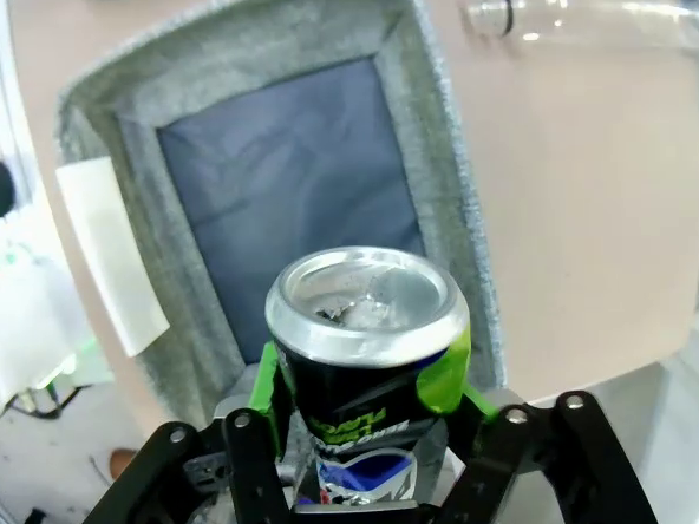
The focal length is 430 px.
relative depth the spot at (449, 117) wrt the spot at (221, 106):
-88 mm.
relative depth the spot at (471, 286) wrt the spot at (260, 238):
-66 mm.
